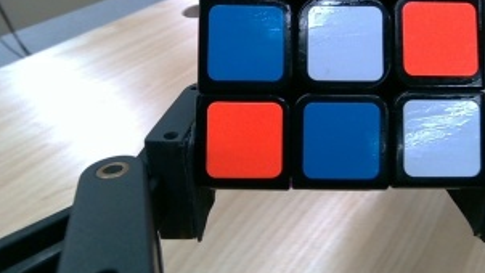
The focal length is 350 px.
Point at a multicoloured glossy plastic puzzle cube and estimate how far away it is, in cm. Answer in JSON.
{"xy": [342, 103], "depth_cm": 7.7}
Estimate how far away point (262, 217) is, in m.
0.210
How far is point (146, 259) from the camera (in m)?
0.050
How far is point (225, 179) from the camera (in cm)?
7.7
